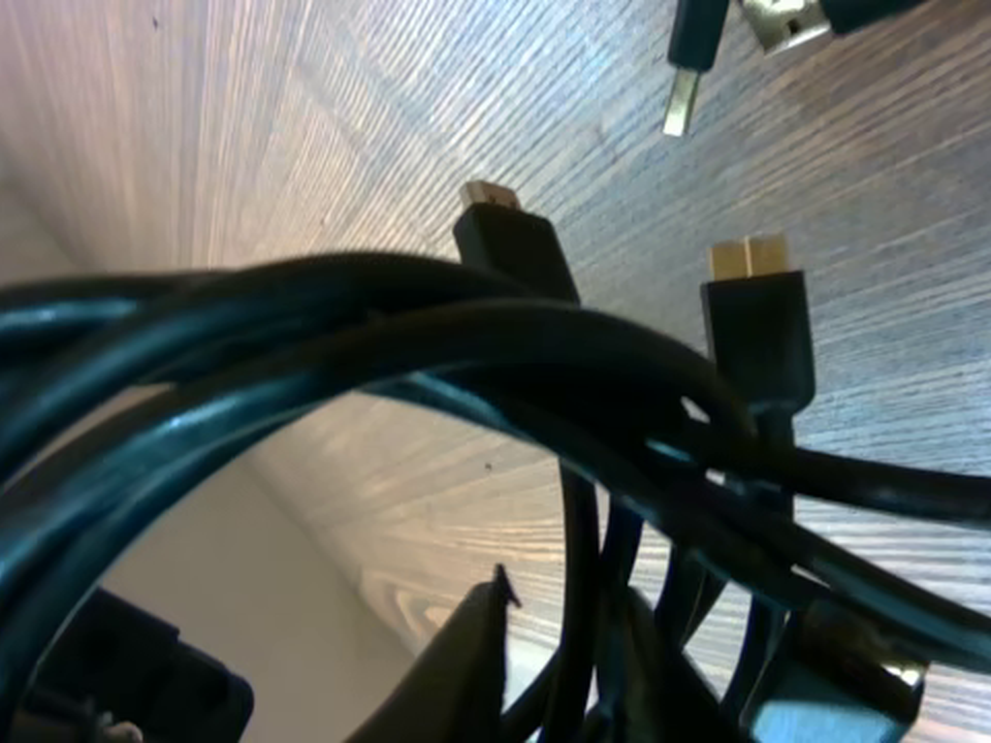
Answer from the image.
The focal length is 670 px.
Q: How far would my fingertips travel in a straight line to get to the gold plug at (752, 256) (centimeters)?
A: 6.1
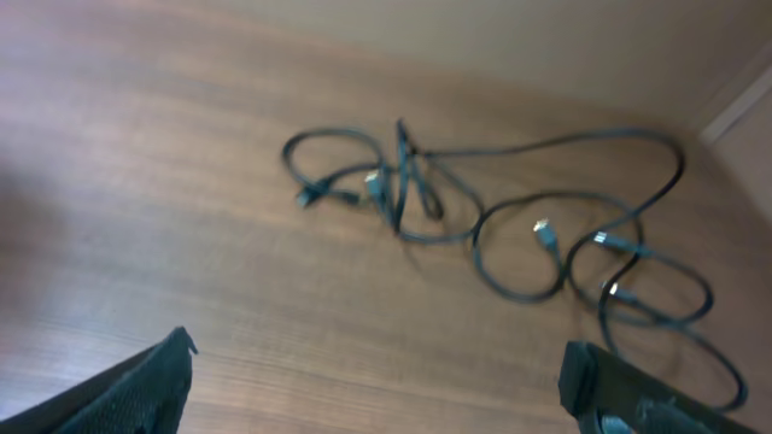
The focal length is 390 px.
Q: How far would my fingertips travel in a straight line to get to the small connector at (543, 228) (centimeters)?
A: 36.9
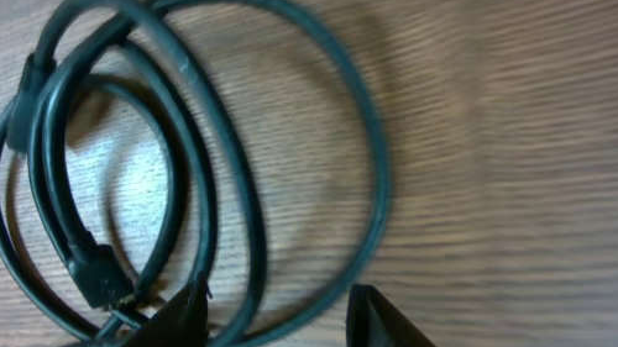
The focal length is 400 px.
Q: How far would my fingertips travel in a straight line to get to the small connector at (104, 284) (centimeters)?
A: 7.8
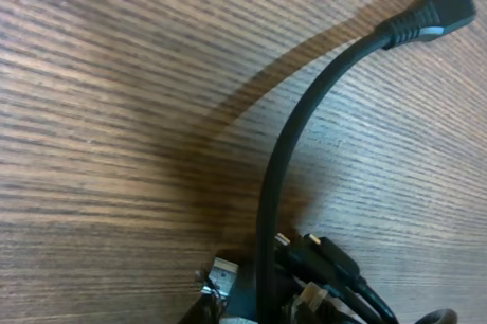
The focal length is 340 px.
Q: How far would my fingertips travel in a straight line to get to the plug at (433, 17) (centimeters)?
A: 12.0
